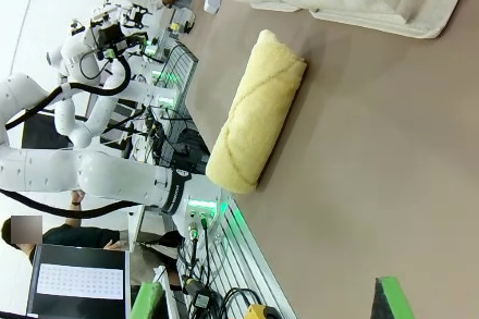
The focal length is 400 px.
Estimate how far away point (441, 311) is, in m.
0.266
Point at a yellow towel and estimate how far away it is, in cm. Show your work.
Pixel: (266, 93)
Endpoints: (227, 190), (284, 45)
Span in pixels = sqrt((284 - 227)**2 + (190 - 45)**2) = 156 px
Real span ~ 21.7 cm
Distance from the camera = focal length * real span / span in pixels = 400 * 21.7 / 156 = 55.6 cm
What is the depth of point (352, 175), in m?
0.400
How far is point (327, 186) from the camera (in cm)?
43.4
